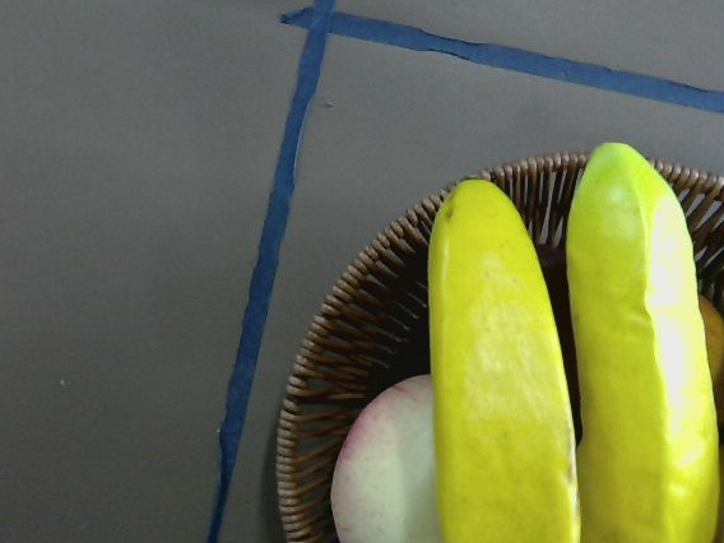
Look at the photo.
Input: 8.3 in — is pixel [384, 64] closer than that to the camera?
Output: No
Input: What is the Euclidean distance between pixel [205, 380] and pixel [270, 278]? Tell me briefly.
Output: About 2.1 in.
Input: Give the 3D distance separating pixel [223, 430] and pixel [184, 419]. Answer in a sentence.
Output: That's roughly 0.7 in.
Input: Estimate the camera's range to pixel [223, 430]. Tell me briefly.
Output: Looks like 10.3 in.
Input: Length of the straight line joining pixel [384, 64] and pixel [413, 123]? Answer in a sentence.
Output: The distance is about 1.2 in.
